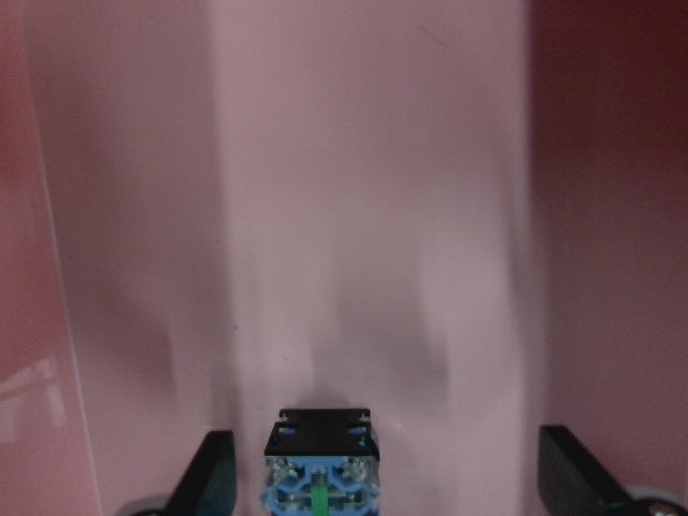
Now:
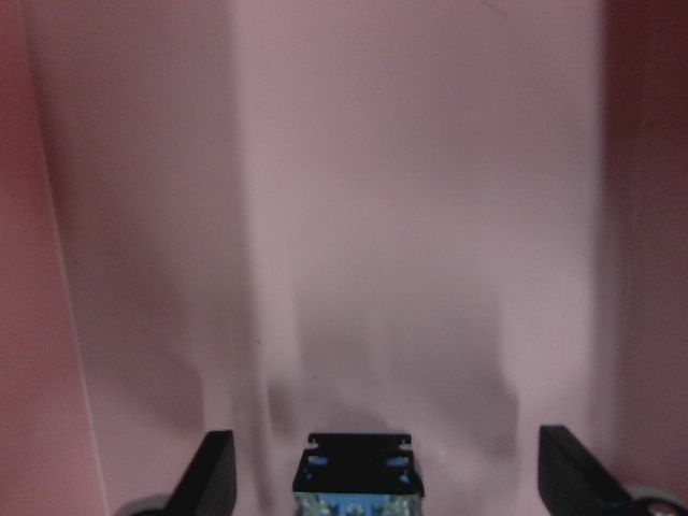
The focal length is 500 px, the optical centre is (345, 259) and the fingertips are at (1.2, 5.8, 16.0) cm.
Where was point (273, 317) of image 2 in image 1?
[248, 306]
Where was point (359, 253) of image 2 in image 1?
[321, 248]
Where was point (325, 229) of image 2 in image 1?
[291, 227]
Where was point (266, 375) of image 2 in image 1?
[241, 358]
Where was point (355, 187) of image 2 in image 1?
[315, 190]
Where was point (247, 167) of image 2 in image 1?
[224, 172]
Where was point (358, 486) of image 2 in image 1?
[322, 451]
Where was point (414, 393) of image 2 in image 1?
[372, 373]
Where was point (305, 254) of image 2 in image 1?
[275, 249]
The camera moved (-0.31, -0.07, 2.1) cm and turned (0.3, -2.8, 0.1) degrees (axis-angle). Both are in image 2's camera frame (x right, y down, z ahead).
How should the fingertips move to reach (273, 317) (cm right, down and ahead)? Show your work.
Match in image 1: (248, 306)
Lens distortion: small
Corrected for the turn = (248, 306) rotated by (-0.3, 2.8, -0.1) degrees = (273, 308)
Parallax in y = 308 - 317 = -9 px, too small to triangulate
Depth by eye ≈ 15.0 cm
Right of the camera = (x - centre x) × depth / focal length = (273 - 345) × 15.0 / 500 = -2.2 cm
Down from the camera = (y - centre y) × depth / focal length = (317 - 259) × 15.0 / 500 = 1.7 cm
From the fingertips = (right, down, depth) - fingertips = (-2.2, 1.7, 15.0) - (1.2, 5.8, 16.0) = (-3.4, -4.1, -1.0) cm
Would closing now pinch that exact spot? no
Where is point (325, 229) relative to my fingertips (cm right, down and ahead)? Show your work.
Match in image 1: (291, 227)
Lens distortion: small
Corrected for the turn = (291, 227) rotated by (-0.3, 2.8, -0.1) degrees = (316, 230)
Parallax in x = 316 - 325 = -9 px, too small to triangulate
Depth by eye ≈ 14.4 cm
Right of the camera = (x - centre x) × depth / focal length = (325 - 345) × 14.4 / 500 = -0.6 cm
Down from the camera = (y - centre y) × depth / focal length = (229 - 259) × 14.4 / 500 = -0.9 cm
From the fingertips = (right, down, depth) - fingertips = (-0.6, -0.9, 14.4) - (1.2, 5.8, 16.0) = (-1.8, -6.7, -1.6) cm
Would closing now pinch that exact spot? no
